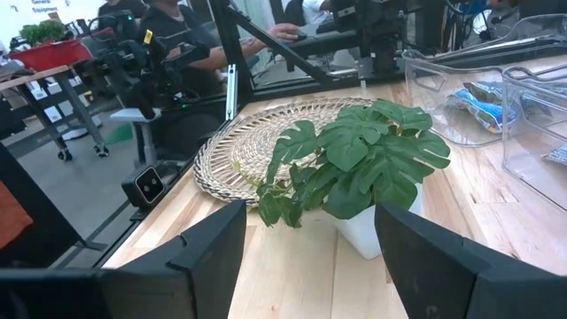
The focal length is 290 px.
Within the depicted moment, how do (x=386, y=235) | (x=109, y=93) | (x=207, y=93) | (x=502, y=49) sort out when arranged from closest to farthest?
(x=386, y=235), (x=502, y=49), (x=109, y=93), (x=207, y=93)

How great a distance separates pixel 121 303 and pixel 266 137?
51.7 cm

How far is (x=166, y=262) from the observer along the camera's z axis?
0.197 feet

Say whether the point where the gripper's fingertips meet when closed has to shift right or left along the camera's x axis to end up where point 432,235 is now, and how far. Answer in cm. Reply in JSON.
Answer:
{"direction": "right", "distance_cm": 2.9}

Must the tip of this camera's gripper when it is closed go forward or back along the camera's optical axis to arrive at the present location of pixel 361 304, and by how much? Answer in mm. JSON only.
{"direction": "forward", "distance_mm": 120}

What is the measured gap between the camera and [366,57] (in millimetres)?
697

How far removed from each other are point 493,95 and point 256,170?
38.3 cm

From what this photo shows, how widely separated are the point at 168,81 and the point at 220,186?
56.0cm

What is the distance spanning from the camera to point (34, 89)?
3.455m

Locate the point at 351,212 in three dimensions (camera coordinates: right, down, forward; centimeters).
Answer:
(4.5, 3.4, 19.3)

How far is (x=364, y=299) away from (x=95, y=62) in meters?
0.753

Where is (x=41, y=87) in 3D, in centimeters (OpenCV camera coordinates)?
(-299.3, -90.6, 349.7)

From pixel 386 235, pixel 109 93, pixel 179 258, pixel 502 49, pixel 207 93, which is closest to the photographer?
pixel 179 258

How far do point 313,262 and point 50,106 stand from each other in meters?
4.557

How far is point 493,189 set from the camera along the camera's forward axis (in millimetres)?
306

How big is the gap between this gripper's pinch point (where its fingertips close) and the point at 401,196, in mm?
100

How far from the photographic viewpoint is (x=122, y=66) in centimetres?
68.3

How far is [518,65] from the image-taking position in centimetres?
61.2

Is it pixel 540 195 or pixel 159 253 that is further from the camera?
pixel 540 195

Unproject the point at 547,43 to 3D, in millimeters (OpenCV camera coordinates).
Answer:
(573, -256, 623)

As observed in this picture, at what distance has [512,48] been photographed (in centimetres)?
64.9

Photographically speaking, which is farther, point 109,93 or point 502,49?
point 109,93

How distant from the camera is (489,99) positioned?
17.11 inches

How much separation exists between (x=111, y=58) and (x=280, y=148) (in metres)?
0.593

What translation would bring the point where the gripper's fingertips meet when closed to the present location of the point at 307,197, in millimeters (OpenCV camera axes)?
(7, 9, 113)

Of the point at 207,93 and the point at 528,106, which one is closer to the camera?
the point at 528,106

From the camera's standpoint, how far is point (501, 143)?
1.215 ft
